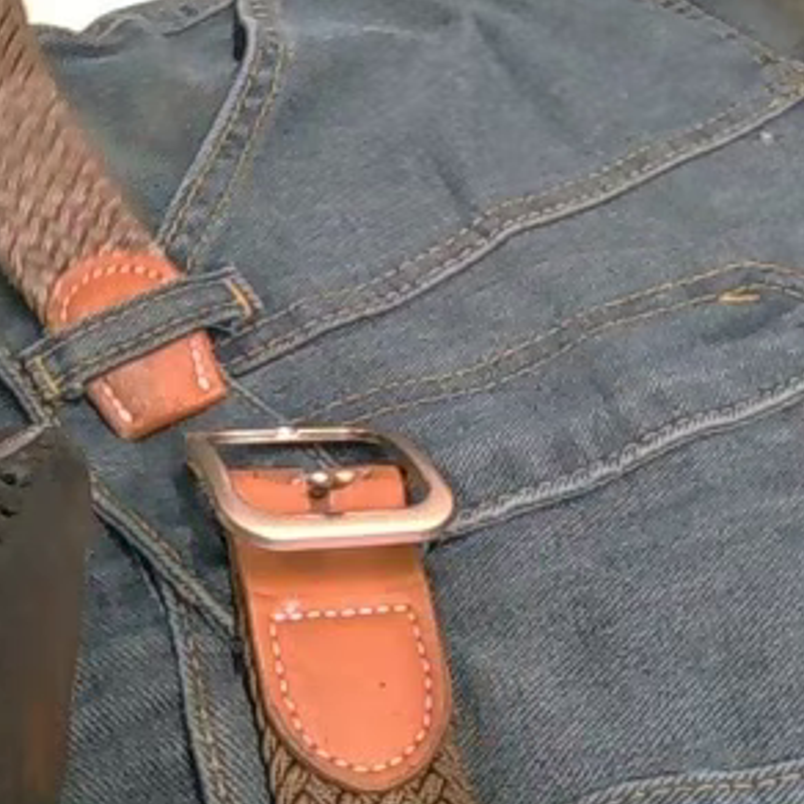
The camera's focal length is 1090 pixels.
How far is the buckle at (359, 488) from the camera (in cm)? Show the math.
Physical span: about 4.3 cm
Endpoints: (207, 488), (450, 488)
Span in the image = 450 - 207 = 243 px
Depth = focal length * physical span / span in the image = 1090 * 4.3 / 243 = 19.3 cm
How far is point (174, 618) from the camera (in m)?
0.19
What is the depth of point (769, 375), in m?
0.24
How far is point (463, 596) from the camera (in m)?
0.20
